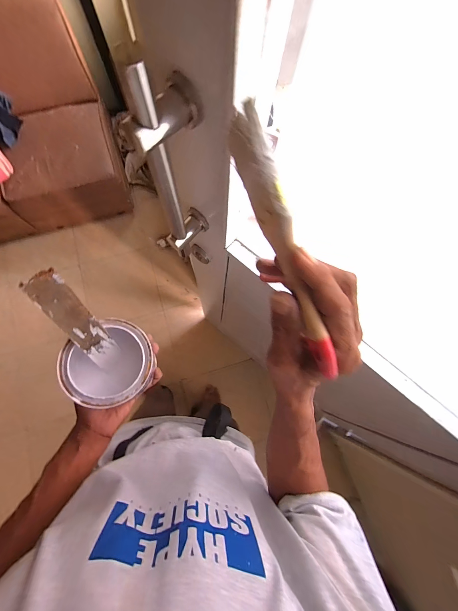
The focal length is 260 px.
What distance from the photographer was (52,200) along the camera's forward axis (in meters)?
1.315

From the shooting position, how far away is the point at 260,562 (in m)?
0.232

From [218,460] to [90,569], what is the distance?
20.7 cm

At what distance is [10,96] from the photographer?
4.060 feet

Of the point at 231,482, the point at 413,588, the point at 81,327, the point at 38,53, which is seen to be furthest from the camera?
the point at 38,53

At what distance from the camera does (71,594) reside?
0.178 m

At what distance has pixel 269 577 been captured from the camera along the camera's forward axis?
0.220 metres

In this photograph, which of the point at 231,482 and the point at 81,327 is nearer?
the point at 81,327

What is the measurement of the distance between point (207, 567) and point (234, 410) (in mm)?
1173

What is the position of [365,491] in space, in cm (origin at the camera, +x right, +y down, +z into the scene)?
(63.8, 86.8, 121.2)

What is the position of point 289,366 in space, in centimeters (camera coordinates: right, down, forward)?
(4.6, 4.7, 19.9)

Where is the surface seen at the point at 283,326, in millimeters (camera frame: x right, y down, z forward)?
(38, 15, 183)

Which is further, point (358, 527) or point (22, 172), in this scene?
point (22, 172)

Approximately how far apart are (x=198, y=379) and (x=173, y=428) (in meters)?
0.925

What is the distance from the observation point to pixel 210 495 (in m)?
0.297

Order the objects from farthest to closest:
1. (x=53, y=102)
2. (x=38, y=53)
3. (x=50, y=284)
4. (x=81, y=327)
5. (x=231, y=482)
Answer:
(x=53, y=102) > (x=38, y=53) > (x=231, y=482) > (x=81, y=327) > (x=50, y=284)

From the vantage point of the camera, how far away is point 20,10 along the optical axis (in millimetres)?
1099

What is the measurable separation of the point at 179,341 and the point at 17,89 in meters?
1.441

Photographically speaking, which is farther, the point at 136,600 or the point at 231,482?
the point at 231,482

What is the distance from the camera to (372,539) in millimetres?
1244

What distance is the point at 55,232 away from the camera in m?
1.512

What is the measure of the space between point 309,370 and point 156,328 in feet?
4.426

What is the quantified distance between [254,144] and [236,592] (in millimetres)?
313
